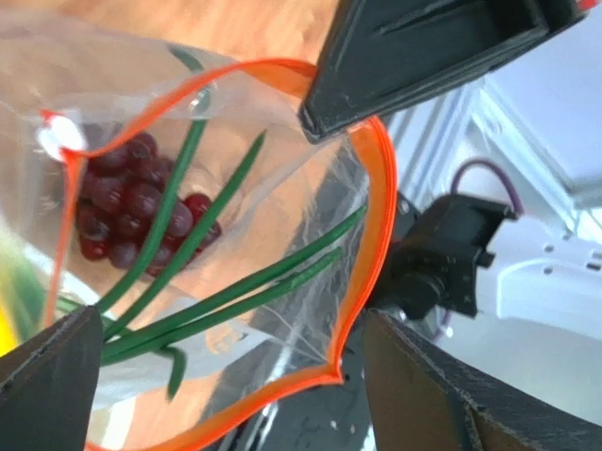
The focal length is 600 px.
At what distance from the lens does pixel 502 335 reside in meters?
0.682

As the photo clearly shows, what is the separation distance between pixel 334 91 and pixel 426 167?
1.551 feet

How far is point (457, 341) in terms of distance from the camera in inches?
25.02

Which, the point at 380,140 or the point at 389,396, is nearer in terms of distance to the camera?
the point at 389,396

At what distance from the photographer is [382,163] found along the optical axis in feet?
0.720

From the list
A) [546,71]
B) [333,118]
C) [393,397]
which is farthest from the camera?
[546,71]

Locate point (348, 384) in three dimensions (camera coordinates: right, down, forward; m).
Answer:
(0.041, 0.143, 0.538)

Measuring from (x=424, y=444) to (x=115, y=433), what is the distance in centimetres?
27.4

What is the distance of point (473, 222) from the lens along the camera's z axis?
46.0 centimetres

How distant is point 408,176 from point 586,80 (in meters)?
0.229

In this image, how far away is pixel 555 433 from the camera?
7.8 centimetres

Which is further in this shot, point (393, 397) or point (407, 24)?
point (407, 24)

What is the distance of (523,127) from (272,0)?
371mm

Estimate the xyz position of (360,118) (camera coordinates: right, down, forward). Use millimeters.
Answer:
(18, -34, 199)

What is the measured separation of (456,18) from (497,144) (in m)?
0.550

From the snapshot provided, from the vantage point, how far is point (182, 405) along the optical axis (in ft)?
1.461

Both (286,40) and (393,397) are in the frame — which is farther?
(286,40)

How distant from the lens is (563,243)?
42.9cm

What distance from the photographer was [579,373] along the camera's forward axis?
2.488 ft

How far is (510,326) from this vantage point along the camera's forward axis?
693mm

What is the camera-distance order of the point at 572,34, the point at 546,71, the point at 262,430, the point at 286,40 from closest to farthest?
the point at 262,430
the point at 286,40
the point at 572,34
the point at 546,71

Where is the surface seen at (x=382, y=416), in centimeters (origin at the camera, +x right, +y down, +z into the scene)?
(1.7, 4.0, 12.8)

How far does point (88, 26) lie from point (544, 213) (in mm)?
573
